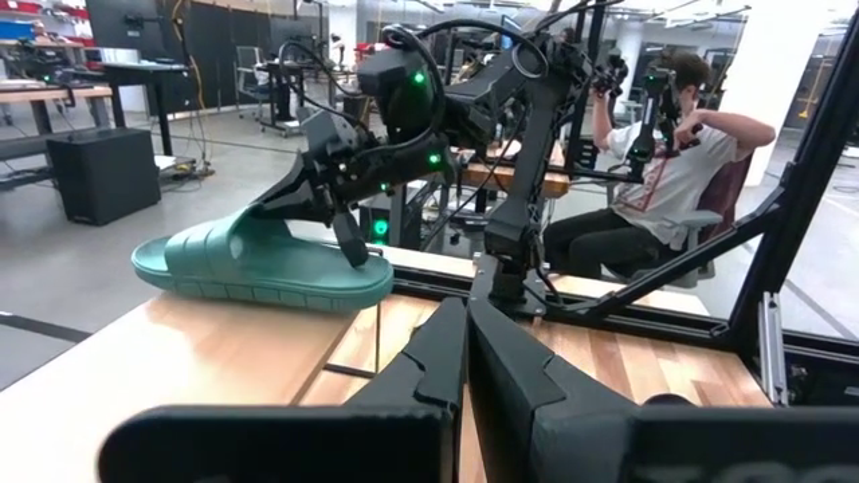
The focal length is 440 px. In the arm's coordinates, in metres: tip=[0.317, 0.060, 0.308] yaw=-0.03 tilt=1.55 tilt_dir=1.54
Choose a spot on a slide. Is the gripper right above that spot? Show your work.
Slide: at (248, 270)
Where the gripper would land: below the image
Gap right in the image ≈ -0.182 m
Gap up in the image ≈ 0.290 m
Image right, in the arm's axes = (cos(yaw), sin(yaw)) = (cos(-0.03), sin(-0.03)) = (1.000, -0.030)
Image up, in the arm's axes = (-sin(yaw), cos(yaw)) = (0.030, 1.000)
Move = gap right * image right + gap up * image up = -0.182 * (1.000, -0.030) + 0.290 * (0.030, 1.000) = (-0.173, 0.295) m
Goal = tip + move = (0.317, 0.060) + (-0.173, 0.295) = (0.144, 0.355) m
Length of the move = sqrt((-0.173)^2 + 0.295^2) = 0.342 m
Lined up (within 0.02 m)? 0.342 >= 0.02, so no
